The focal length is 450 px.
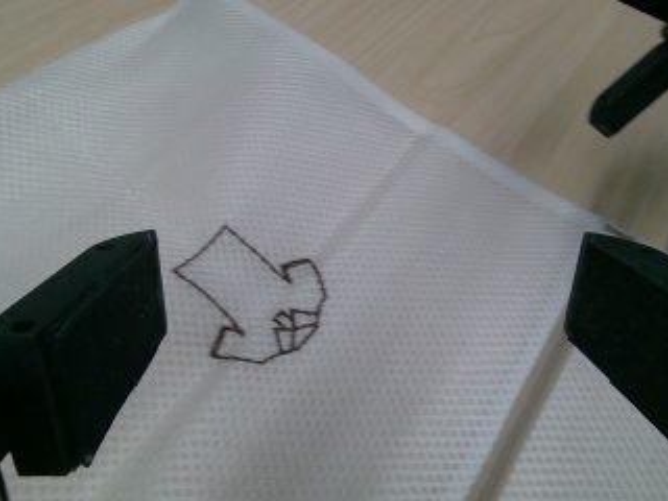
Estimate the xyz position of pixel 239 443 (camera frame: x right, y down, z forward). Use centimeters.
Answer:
(-3.6, 7.4, 17.3)

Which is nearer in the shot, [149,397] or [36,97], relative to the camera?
[149,397]

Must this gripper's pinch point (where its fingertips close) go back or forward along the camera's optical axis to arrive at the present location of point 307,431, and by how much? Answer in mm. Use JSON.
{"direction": "forward", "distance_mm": 65}

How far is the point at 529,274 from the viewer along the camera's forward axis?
0.227 m

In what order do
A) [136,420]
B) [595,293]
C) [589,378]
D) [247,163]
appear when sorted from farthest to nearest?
[247,163] → [589,378] → [136,420] → [595,293]

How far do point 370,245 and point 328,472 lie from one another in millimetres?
104

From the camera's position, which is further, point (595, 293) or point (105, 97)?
point (105, 97)

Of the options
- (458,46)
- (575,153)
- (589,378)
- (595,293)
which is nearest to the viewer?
(595,293)

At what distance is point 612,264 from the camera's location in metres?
0.082

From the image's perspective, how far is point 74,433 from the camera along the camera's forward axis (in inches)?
2.66

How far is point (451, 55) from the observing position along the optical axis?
12.43 inches

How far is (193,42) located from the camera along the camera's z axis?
0.953 ft

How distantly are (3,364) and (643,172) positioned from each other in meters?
0.326

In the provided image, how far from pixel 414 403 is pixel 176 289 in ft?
0.377

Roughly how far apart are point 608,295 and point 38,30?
340 millimetres

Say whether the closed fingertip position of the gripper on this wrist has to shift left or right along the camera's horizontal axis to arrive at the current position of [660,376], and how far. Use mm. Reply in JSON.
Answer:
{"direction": "right", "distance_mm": 42}

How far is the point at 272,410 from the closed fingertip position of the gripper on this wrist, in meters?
0.096

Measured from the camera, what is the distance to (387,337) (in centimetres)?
20.1

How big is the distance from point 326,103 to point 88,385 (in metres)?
0.235

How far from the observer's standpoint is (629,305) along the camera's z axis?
0.257 feet

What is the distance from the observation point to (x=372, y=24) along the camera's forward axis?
32.4cm

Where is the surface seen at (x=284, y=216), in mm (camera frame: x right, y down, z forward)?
(-25, -17, 228)

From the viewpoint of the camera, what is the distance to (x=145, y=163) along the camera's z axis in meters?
0.236

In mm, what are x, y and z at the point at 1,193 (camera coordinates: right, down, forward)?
(-162, -28, 218)

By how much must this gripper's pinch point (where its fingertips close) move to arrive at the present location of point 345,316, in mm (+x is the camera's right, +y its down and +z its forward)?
(-5, 23, 91)

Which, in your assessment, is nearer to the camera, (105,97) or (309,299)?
(309,299)
